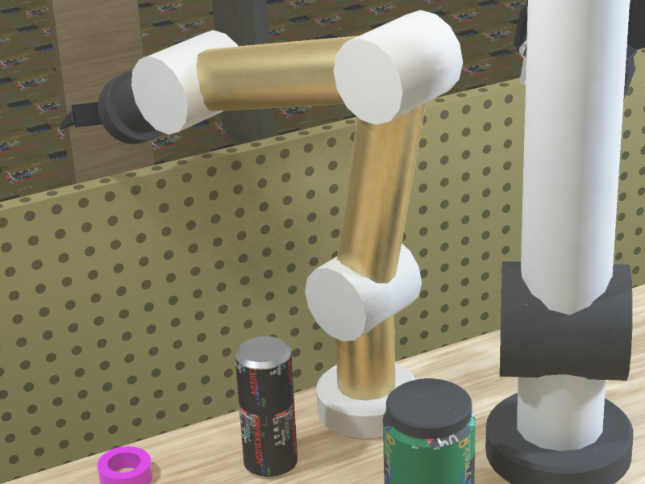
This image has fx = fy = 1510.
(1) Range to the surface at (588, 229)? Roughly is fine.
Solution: 4 feet.
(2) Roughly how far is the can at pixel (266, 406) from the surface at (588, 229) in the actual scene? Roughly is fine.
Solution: 1 foot.
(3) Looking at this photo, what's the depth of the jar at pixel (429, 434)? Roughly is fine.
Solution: 4 feet.
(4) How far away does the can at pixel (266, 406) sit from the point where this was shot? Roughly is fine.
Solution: 5 feet.
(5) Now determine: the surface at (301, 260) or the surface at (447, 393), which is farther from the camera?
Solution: The surface at (301, 260).
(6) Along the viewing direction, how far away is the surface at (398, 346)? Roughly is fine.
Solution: 6 feet.
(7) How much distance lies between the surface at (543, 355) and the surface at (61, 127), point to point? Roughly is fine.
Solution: 2 feet.
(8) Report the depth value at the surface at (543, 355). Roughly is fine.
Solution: 4 feet.
